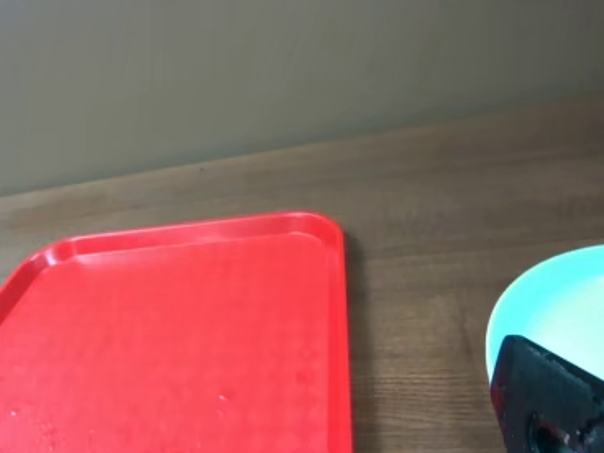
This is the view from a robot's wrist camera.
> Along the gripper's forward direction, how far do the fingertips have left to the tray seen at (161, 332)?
Approximately 22.6 cm
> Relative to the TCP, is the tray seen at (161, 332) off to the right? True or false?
False
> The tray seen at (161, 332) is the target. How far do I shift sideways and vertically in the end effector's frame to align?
Left: 5.7 cm and down: 19.8 cm
